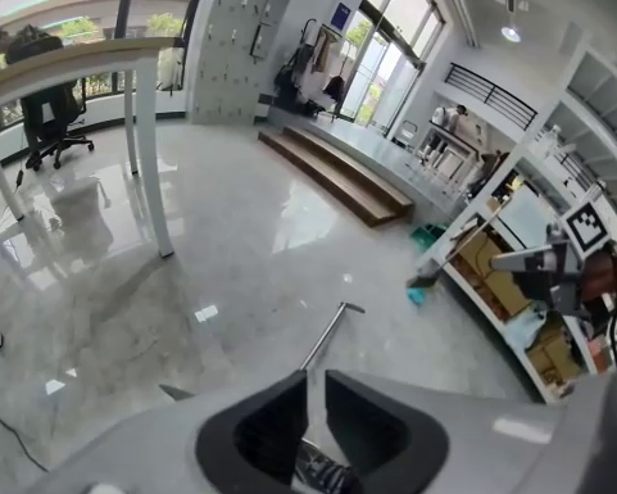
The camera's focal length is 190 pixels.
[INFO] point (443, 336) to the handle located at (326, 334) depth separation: 0.2 metres
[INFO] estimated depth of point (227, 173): 1.3 metres
